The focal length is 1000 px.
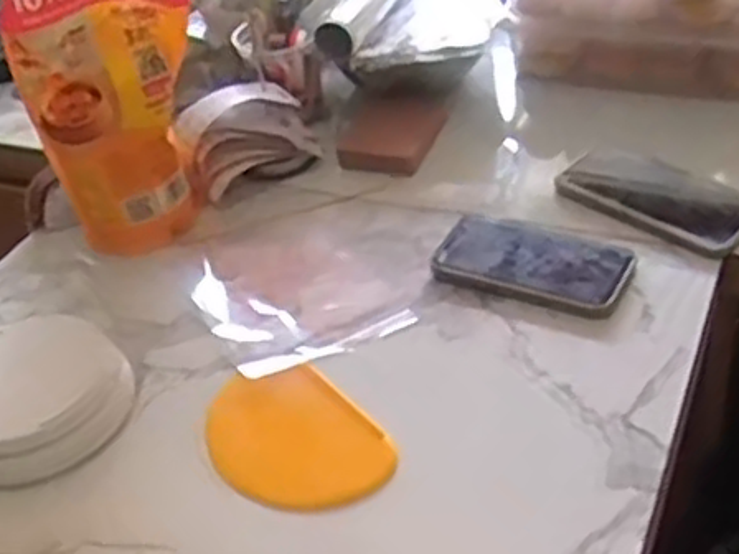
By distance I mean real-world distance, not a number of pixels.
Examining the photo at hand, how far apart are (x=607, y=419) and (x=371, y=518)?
171mm

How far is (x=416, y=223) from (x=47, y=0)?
13.59 inches

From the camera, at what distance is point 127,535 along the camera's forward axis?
0.64 m

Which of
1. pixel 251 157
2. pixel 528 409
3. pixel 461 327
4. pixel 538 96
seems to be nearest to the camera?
pixel 528 409

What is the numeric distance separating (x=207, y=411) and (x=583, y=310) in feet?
0.93

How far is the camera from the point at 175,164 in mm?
873

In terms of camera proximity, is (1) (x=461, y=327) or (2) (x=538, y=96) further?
(2) (x=538, y=96)

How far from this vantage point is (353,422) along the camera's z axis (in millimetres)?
687

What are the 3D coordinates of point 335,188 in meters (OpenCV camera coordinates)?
(-0.031, -0.082, 0.929)

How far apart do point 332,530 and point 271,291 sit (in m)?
0.26

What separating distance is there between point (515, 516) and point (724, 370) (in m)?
0.34

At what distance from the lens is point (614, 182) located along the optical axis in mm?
1005

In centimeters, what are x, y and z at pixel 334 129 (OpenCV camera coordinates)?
(-3.7, -15.4, 104.2)

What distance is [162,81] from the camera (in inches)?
32.88

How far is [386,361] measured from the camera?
0.73 m

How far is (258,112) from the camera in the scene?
3.130 feet

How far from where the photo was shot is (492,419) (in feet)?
2.21

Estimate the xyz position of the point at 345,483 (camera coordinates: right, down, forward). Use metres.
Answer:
(-0.016, 0.135, 0.652)

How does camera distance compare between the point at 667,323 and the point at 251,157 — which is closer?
the point at 667,323

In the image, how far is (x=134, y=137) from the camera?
0.84 metres

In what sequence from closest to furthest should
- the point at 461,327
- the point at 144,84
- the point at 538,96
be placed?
the point at 461,327, the point at 144,84, the point at 538,96

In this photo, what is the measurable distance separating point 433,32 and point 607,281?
34.9cm

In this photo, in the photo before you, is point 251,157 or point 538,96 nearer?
point 251,157
